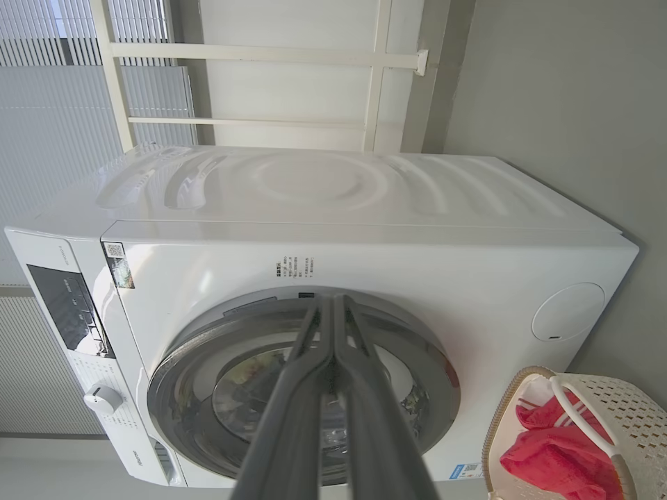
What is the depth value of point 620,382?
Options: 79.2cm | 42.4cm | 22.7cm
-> 42.4cm
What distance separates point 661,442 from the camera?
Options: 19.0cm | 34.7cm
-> 34.7cm
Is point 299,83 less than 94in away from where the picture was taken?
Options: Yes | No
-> Yes
